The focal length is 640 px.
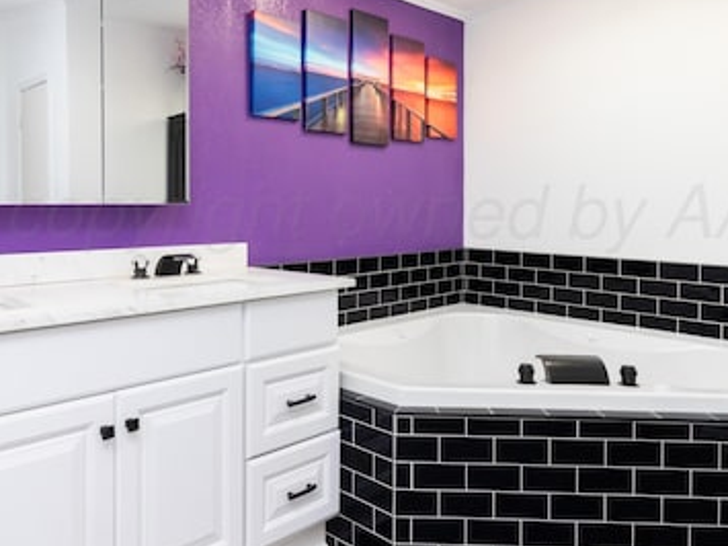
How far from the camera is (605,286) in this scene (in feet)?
10.6

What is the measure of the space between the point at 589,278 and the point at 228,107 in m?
1.94

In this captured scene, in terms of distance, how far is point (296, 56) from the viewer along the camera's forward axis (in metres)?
2.61

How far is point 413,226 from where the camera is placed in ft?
11.0

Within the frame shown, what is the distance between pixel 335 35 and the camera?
2768 mm

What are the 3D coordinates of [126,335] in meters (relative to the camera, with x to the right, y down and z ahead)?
(-0.61, 0.16, 1.58)

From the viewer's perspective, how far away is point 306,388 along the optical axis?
2.10 meters

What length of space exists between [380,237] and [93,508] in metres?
1.92

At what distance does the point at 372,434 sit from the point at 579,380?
3.09 ft

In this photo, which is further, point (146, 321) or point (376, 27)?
point (376, 27)

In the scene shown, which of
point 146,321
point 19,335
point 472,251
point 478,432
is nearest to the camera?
point 19,335

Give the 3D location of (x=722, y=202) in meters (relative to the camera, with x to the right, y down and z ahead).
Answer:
(1.50, -0.31, 2.88)

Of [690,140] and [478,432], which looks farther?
[690,140]

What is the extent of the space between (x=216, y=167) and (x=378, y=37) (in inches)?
44.4

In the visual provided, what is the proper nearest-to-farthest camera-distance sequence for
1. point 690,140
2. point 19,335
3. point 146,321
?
point 19,335
point 146,321
point 690,140

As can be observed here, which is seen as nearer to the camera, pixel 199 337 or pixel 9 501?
pixel 9 501

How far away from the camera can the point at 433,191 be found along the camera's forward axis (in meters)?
3.45

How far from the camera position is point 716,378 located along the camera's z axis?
2825mm

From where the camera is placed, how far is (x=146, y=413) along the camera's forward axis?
165cm

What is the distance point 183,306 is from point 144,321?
0.11 meters

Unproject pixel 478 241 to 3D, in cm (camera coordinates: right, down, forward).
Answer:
(62, -19, 364)

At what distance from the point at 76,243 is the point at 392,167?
166 centimetres

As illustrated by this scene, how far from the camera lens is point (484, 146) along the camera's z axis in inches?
140
